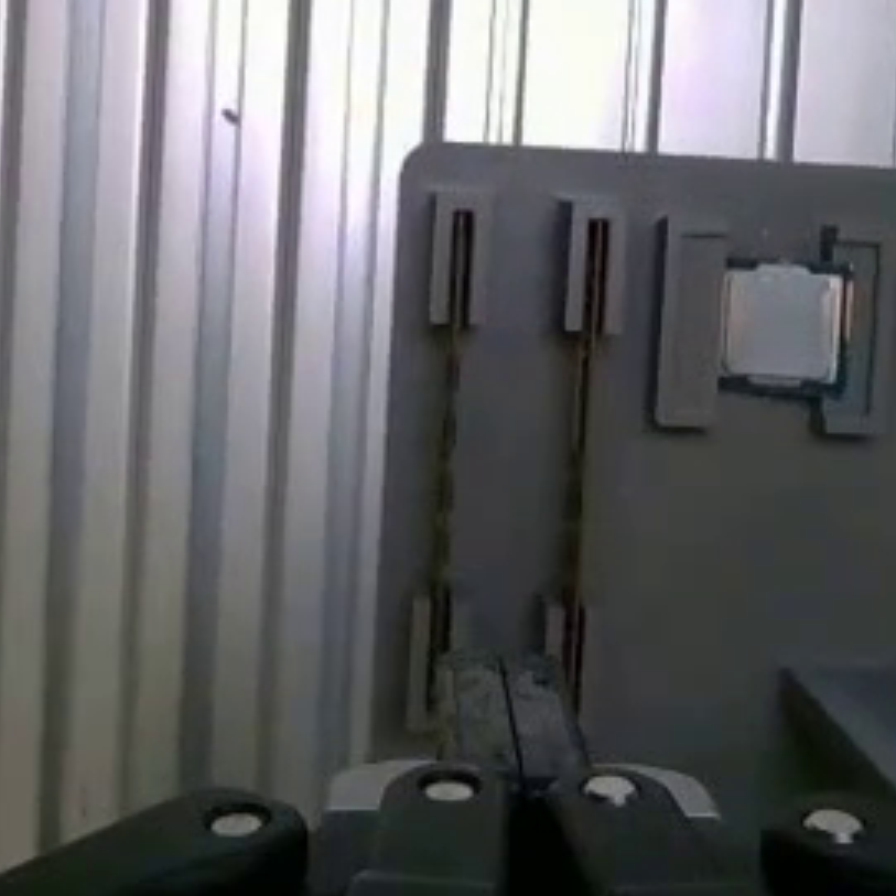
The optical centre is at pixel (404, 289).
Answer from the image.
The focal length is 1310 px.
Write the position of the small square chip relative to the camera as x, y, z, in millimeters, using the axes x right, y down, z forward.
(104, 11, 359)
